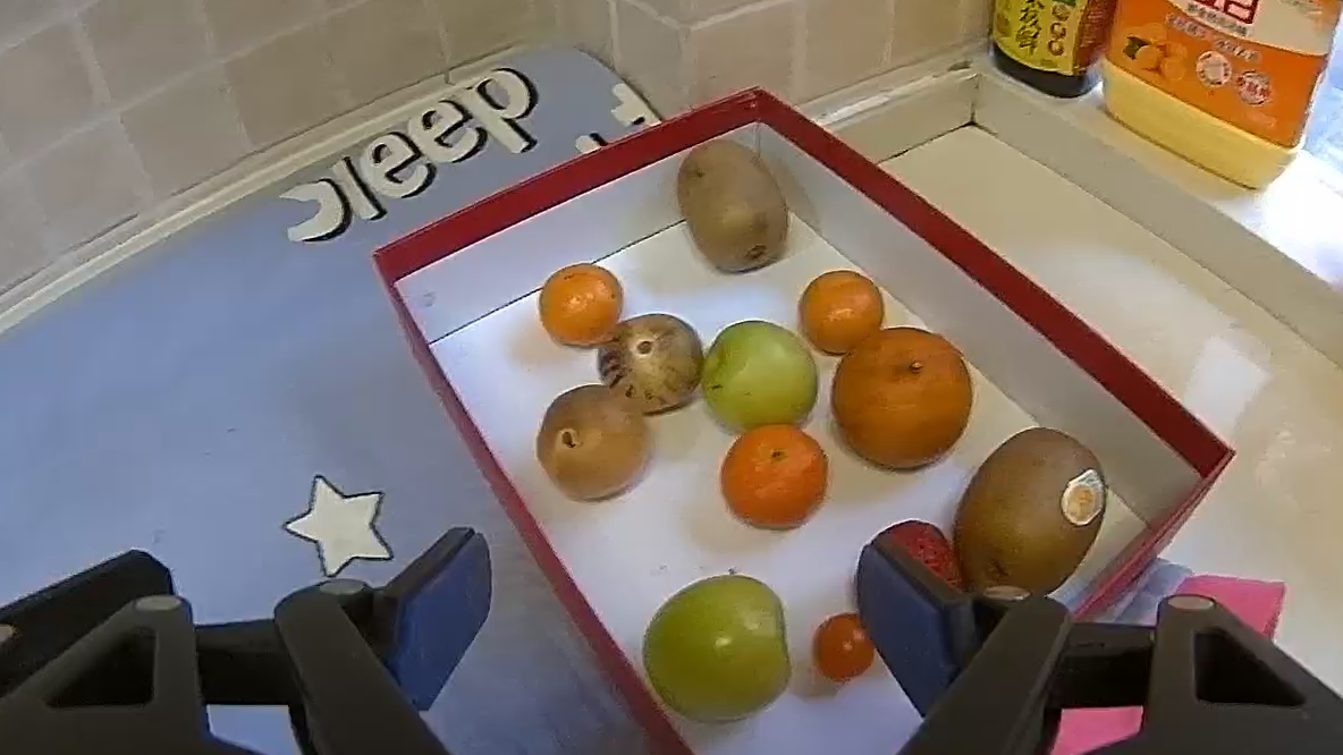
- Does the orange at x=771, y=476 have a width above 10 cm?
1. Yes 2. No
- 2
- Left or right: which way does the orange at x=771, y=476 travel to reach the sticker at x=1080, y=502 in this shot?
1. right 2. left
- 1
